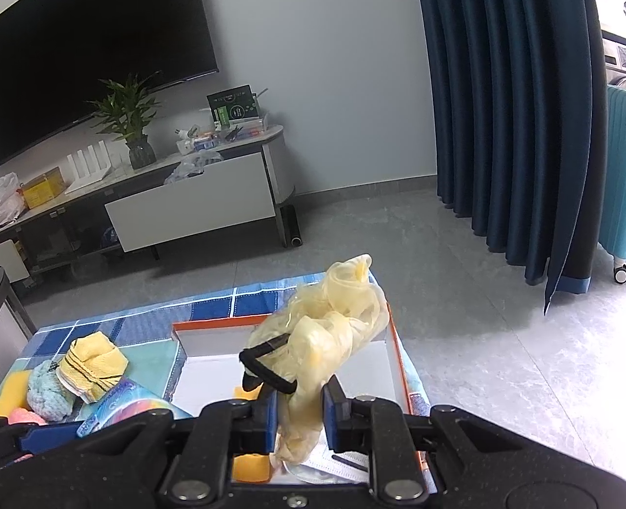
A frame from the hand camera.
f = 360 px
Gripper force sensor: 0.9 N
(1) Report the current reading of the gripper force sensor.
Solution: The gripper force sensor reads 0.9 N.
(2) Depth reading at the dark television at (84, 58)?
Solution: 112.0 centimeters.
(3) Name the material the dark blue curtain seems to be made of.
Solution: Fabric
(4) Depth reading at the surface at (85, 229)?
Solution: 129.2 centimeters.
(5) how far away is the potted plant at (126, 116) from the camera in this shot
Solution: 116.4 centimeters.
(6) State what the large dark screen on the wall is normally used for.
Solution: Watching shows and videos
(7) Is the long low media console at (178, 193) at a shallower depth than the surface at (185, 426)?
Solution: No.
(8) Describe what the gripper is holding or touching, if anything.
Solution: A crumpled, translucent pale yellow item
